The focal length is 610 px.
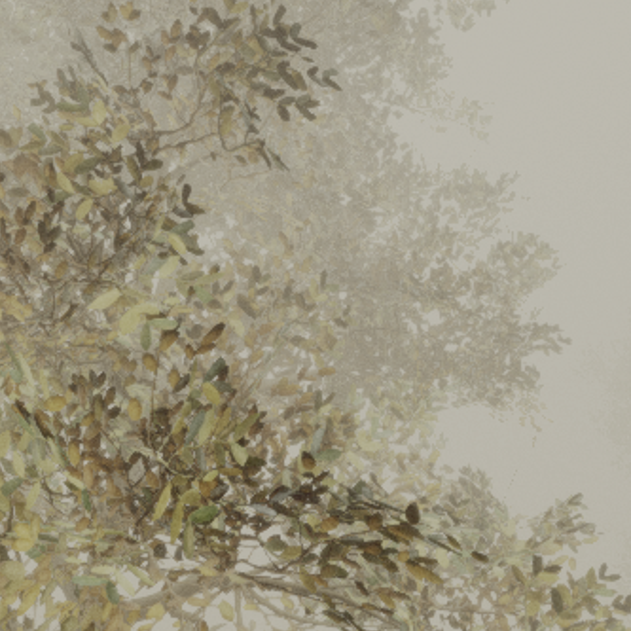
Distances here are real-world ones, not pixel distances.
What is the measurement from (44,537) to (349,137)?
761 cm

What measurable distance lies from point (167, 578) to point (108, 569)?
529 millimetres

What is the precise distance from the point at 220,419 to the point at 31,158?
204 centimetres

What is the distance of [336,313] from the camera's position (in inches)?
220

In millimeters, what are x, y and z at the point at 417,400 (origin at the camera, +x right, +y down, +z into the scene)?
(938, 765, 5965)

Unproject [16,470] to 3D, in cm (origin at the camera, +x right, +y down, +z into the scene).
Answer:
(-141, 71, 283)

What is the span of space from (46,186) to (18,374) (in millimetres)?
1446

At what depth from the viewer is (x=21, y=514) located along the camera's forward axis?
3.06m

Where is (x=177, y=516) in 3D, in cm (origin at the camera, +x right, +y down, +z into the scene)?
(-54, 75, 238)

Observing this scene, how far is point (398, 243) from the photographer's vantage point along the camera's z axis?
29.9 feet

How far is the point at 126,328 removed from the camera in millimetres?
2389

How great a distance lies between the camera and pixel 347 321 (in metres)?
5.64

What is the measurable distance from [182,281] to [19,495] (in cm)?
146

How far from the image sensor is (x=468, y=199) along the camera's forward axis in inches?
406

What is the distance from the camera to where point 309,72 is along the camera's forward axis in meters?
3.23

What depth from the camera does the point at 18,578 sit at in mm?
2194

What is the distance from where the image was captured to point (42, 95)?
4.08 m
